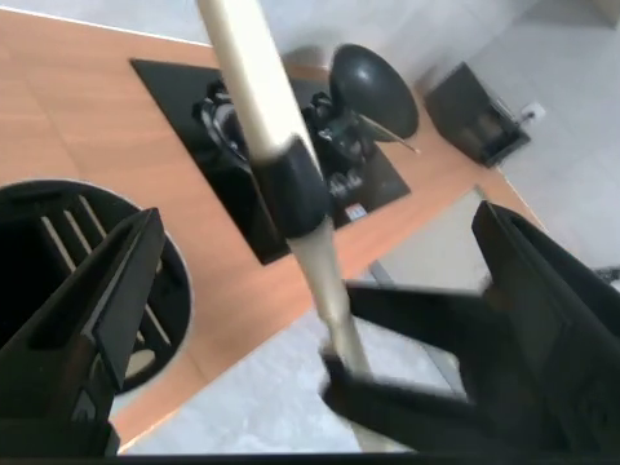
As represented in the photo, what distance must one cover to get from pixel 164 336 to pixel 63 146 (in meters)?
0.38

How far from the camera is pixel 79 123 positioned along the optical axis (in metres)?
0.53

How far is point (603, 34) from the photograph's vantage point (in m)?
1.31

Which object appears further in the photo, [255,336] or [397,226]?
[397,226]

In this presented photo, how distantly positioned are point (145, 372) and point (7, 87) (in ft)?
1.50

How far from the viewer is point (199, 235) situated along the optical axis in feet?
1.78

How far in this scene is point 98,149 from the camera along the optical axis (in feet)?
1.77

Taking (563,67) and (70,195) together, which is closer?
(70,195)

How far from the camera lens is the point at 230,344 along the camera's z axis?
1.614ft

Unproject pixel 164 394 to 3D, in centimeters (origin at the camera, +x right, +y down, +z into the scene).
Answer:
(-14.5, 16.2, 41.0)

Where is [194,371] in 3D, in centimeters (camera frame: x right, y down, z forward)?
(-12.6, 15.0, 44.7)

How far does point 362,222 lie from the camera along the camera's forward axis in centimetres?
81.9

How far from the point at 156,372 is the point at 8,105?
0.44 m

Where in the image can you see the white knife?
(252, 89)

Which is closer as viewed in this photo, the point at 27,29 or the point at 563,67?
the point at 27,29

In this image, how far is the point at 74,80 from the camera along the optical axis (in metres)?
0.56

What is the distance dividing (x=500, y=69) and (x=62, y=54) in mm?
1360

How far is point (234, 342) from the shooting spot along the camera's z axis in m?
0.50
